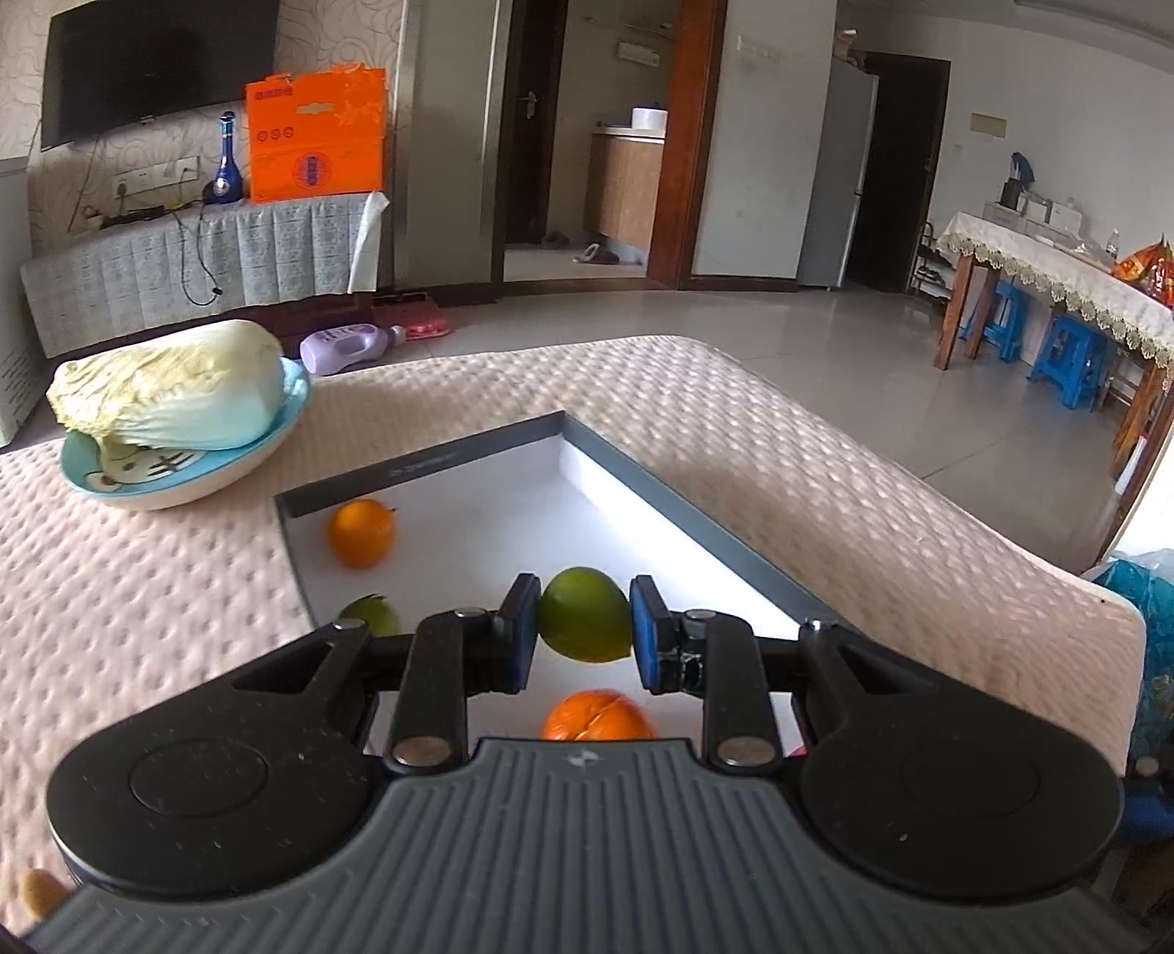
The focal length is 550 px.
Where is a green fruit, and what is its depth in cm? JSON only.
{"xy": [585, 621], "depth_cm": 13.5}
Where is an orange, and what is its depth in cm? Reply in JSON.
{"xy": [360, 531], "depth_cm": 24.2}
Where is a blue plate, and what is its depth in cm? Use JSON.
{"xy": [161, 481], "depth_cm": 25.8}
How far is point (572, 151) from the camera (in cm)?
305.6
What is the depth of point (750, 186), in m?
2.414
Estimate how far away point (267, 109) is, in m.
1.071
